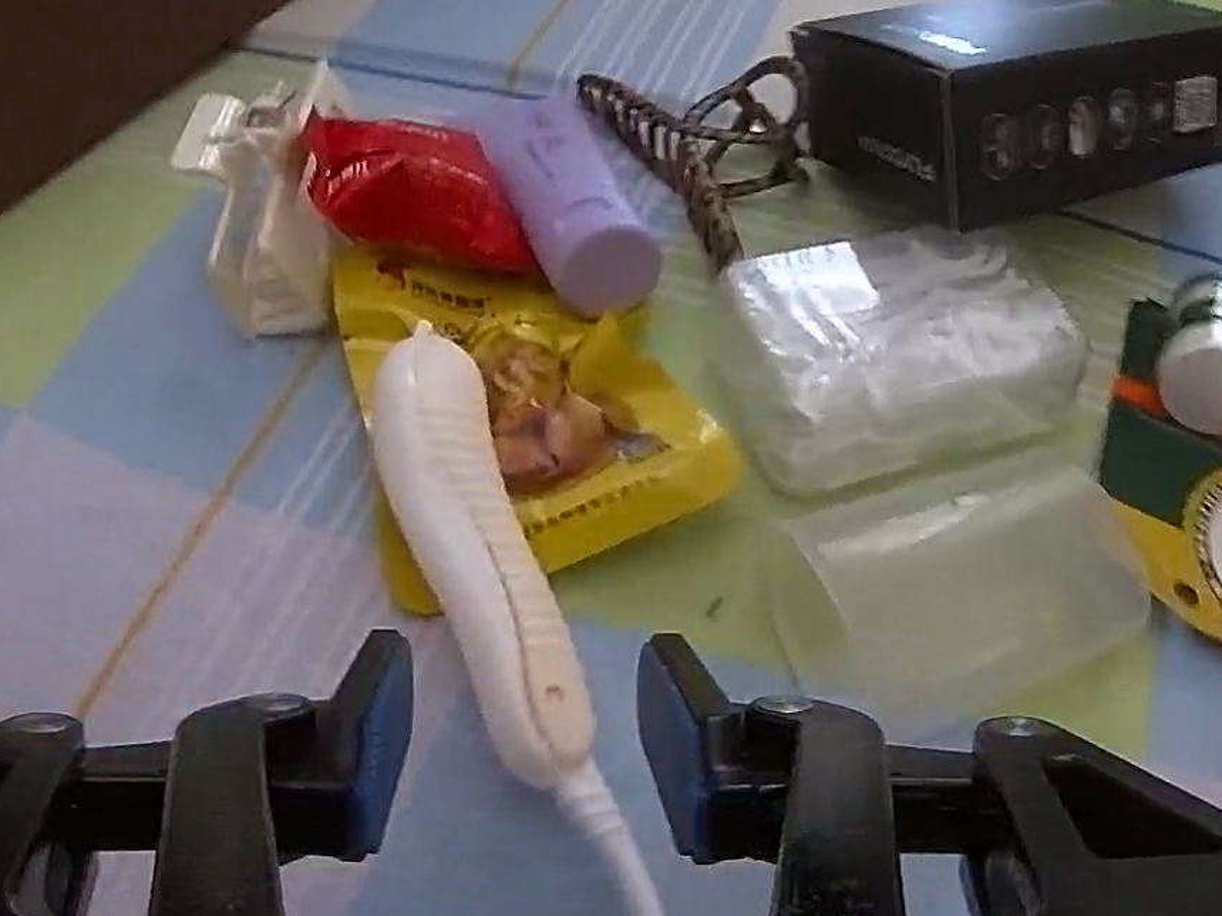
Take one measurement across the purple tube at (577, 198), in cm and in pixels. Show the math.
Actual size ≈ 2.7 cm
Edges: (526, 228), (615, 177)
Size in pixels = sqrt((615 - 526)^2 + (228 - 177)^2) = 103 px
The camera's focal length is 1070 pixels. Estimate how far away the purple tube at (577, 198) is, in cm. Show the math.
Distance from the camera = focal length * actual size / size in pixels = 1070 * 2.7 / 103 = 28.0 cm
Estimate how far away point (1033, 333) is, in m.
0.237
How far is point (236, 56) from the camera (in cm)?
37.1
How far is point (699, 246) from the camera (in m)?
0.294
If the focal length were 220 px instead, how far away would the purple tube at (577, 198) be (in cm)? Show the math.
Distance from the camera = focal length * actual size / size in pixels = 220 * 2.7 / 103 = 5.8 cm
